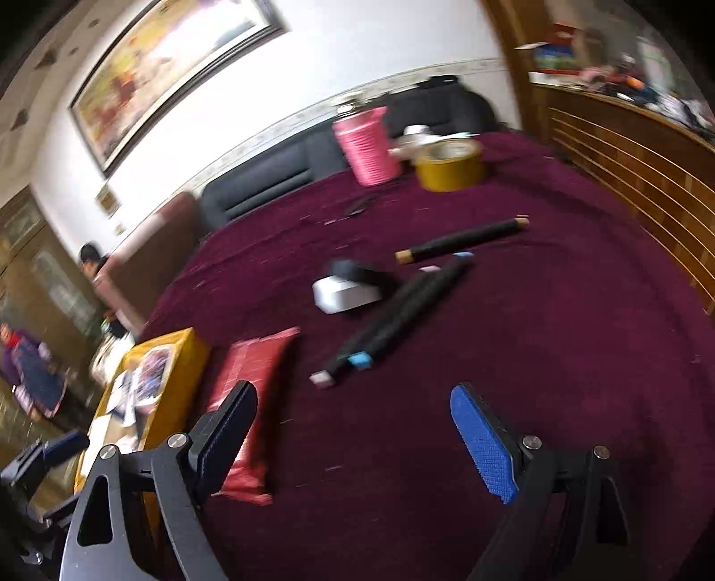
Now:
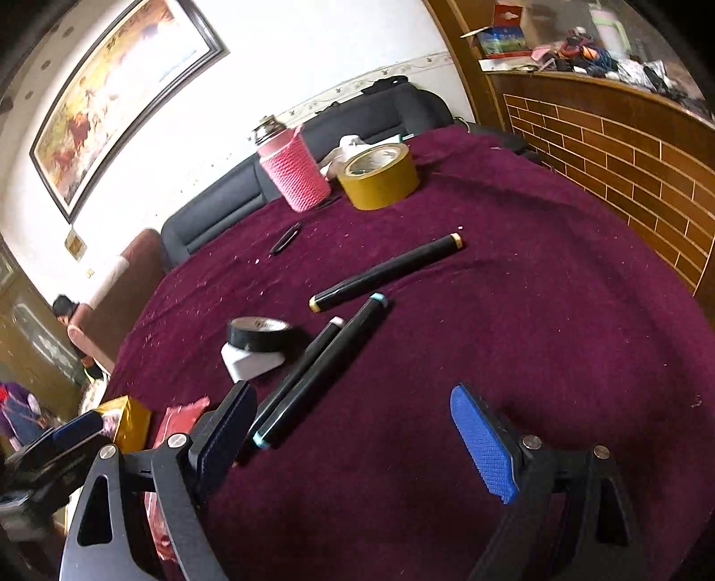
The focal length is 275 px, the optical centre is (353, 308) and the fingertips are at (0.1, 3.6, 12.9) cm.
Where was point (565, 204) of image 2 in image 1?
[607, 212]
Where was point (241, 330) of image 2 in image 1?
[349, 263]
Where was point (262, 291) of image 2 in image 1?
[340, 246]
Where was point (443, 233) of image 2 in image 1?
[513, 216]
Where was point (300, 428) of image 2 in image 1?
[396, 354]
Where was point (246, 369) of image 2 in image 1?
[348, 299]
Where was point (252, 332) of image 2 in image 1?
[357, 267]
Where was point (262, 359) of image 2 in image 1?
[365, 291]
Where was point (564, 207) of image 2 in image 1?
[606, 214]
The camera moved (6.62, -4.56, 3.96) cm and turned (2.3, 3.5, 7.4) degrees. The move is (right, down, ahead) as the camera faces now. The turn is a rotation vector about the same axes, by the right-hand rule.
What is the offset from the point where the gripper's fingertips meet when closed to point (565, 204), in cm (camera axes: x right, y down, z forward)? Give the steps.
Match in image 1: (607, 212)
Lens distortion: too large to triangulate
Estimated depth ~ 19.1 cm
Right of the camera ~ 20.3 cm
Down from the camera ~ -10.0 cm
Offset = (right, down, depth) - fingertips = (20.3, -10.0, 19.1) - (0.1, 3.6, 12.9) = (20.2, -13.6, 6.2) cm
Is that point where the fingertips would close? no
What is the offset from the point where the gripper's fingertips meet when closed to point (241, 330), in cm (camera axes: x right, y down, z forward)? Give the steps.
Match in image 1: (349, 263)
Lens distortion: too large to triangulate
Estimated depth ~ 20.9 cm
Right of the camera ~ -9.0 cm
Down from the camera ~ 1.7 cm
Offset = (right, down, depth) - fingertips = (-9.0, 1.7, 20.9) - (0.1, 3.6, 12.9) = (-9.1, -1.9, 8.0) cm
Is that point where the fingertips would close? no
